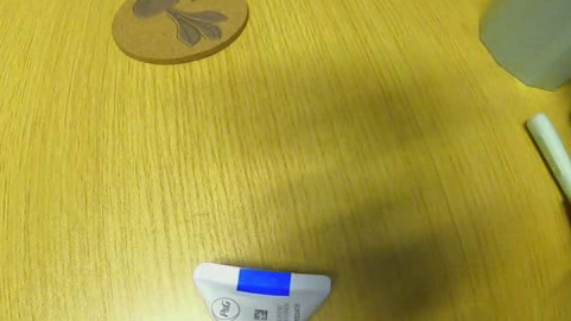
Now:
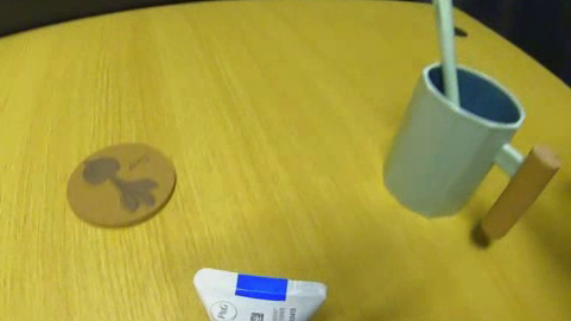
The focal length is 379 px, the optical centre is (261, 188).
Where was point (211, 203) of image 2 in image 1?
[292, 44]
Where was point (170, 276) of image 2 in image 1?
[233, 124]
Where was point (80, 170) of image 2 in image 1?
[130, 4]
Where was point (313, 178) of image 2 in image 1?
[415, 34]
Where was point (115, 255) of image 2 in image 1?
[165, 96]
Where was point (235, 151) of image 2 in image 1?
out of view
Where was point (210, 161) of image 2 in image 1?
[292, 1]
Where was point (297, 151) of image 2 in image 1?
[395, 4]
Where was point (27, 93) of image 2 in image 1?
out of view
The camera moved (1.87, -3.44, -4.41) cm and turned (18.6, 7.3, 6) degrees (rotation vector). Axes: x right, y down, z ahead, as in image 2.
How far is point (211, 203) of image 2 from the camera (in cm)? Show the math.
Same point in image 1: (292, 44)
Lens distortion: too large to triangulate
Depth by eye ≈ 25.6 cm
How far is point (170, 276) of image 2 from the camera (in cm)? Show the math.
Same point in image 1: (233, 124)
Lens distortion: too large to triangulate
Depth by eye ≈ 21.7 cm
